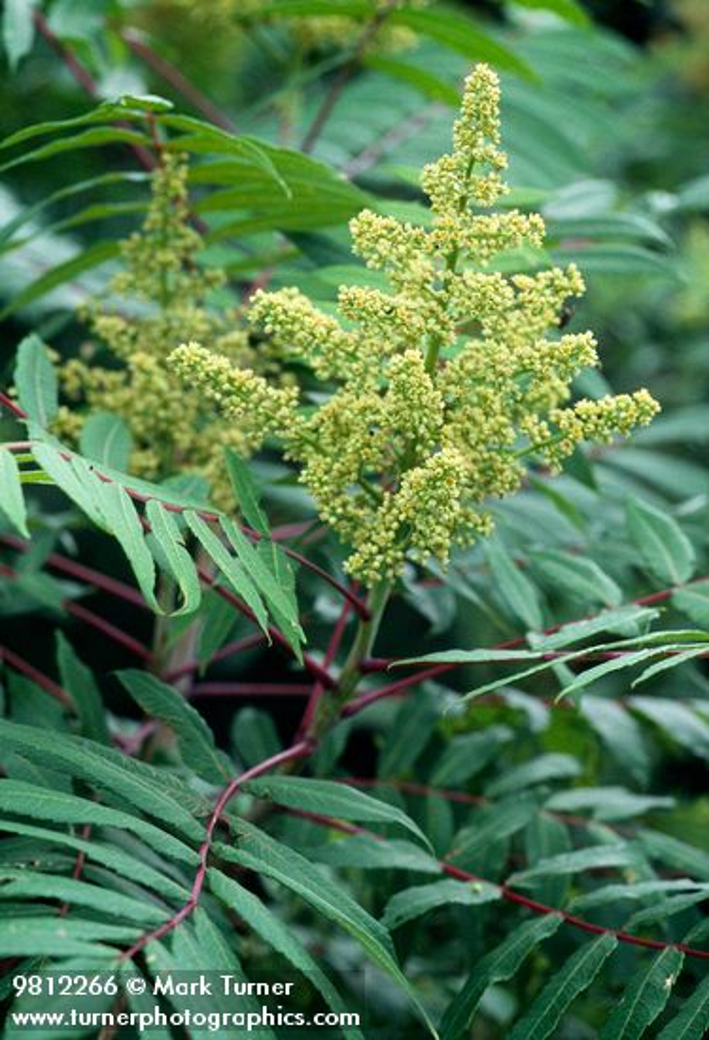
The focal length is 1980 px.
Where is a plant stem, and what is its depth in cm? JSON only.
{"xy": [350, 666], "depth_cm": 72.0}
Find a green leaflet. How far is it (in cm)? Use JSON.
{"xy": [331, 802], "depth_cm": 67.4}
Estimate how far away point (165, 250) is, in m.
0.768
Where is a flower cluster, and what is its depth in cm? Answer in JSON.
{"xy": [430, 365], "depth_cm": 67.1}
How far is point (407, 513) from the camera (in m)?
0.656
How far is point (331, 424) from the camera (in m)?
0.672
